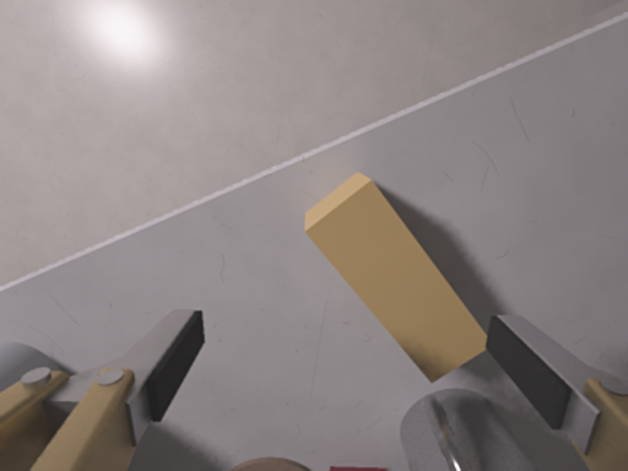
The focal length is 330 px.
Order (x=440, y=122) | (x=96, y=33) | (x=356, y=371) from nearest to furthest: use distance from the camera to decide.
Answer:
1. (x=440, y=122)
2. (x=356, y=371)
3. (x=96, y=33)

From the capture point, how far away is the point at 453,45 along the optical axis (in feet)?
2.336

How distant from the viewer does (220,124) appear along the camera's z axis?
2.457 feet

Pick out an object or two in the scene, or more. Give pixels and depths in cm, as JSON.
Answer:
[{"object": "block", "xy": [394, 277], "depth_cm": 16.3}]

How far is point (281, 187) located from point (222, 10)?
68.8 centimetres

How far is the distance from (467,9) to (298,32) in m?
0.364

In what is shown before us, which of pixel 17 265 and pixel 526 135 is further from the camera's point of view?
pixel 17 265

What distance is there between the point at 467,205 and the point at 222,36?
27.98 inches

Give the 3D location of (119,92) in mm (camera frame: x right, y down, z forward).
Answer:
(-434, -319, 727)

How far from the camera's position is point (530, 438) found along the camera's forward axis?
0.247 metres

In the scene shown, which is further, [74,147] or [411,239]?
[74,147]

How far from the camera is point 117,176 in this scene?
2.549 ft

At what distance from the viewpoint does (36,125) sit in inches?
29.27

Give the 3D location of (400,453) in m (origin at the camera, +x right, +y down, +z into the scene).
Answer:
(0.066, 0.167, 0.249)

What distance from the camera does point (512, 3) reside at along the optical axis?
0.691 m

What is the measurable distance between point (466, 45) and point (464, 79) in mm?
66

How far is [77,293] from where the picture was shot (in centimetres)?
20.9

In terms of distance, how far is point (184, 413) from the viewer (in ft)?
0.775
